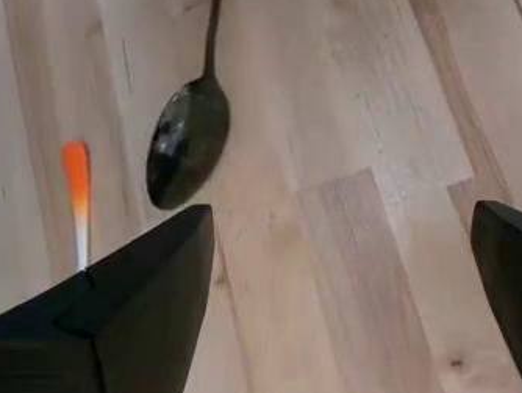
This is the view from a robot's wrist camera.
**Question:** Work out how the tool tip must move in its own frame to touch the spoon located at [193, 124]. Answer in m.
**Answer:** Go 0.070 m left, 0.027 m down and 0.153 m forward.

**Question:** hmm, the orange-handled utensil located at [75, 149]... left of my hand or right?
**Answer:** Left.

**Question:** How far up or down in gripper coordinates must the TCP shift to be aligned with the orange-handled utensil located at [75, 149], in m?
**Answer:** Go 0.055 m down.

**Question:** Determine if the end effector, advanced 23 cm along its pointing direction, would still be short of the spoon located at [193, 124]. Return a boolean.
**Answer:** False

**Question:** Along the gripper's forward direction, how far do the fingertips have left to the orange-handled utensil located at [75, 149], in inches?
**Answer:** 7.5 in.

